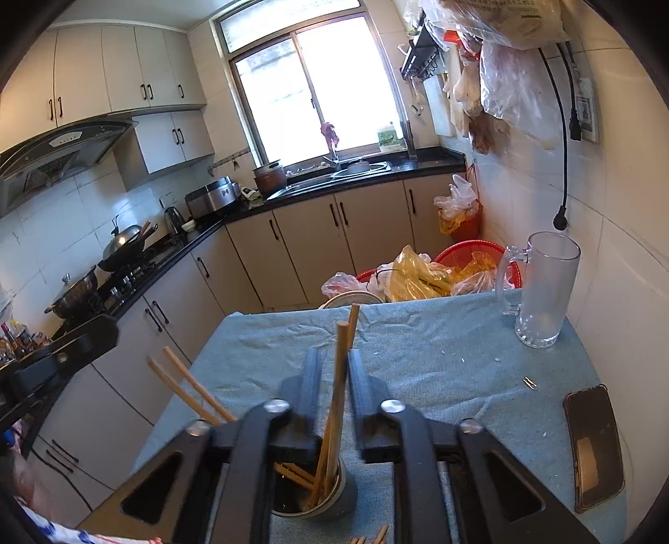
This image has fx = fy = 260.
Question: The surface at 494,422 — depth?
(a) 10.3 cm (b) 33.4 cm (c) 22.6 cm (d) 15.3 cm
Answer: c

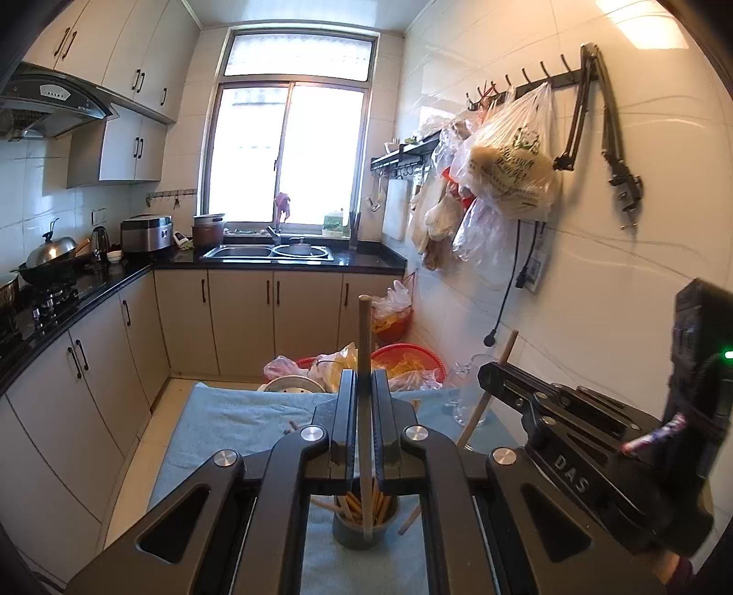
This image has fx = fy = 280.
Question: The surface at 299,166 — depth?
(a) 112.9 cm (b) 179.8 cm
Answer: b

